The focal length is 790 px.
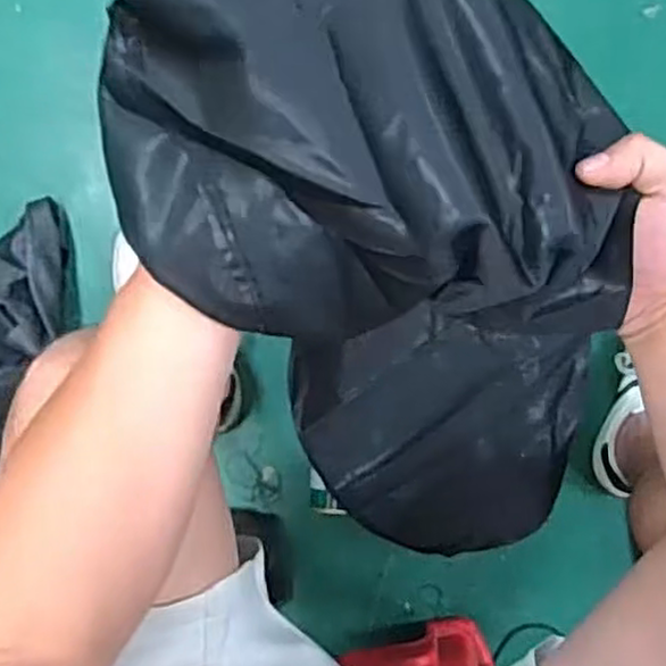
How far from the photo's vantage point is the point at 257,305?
0.416 m

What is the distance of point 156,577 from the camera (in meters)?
0.433

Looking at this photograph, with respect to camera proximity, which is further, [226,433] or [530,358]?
[226,433]

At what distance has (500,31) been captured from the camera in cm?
35.9

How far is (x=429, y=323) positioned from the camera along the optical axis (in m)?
0.734

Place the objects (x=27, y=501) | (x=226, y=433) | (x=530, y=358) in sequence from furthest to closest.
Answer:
(x=226, y=433)
(x=530, y=358)
(x=27, y=501)

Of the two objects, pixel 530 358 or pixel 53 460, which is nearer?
pixel 53 460

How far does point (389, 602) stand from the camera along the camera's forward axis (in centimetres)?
95.5

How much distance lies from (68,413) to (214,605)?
0.508 feet

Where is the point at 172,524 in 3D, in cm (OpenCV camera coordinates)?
(-7.9, 10.0, 43.0)

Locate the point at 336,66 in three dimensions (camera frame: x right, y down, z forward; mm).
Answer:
(5, -116, 360)

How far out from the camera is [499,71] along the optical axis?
14.20 inches

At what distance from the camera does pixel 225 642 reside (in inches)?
19.94

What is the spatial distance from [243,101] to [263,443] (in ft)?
2.163

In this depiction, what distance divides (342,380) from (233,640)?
0.287 meters

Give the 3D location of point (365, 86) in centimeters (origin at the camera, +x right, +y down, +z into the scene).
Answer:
(1.7, -10.7, 35.7)

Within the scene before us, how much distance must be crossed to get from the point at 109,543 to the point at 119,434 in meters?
0.053

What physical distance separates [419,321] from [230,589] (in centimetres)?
30.9

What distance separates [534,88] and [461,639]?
72.5 cm

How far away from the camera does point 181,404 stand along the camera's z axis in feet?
1.392

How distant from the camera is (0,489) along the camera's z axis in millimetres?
421

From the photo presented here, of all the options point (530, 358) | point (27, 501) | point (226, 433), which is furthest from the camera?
point (226, 433)
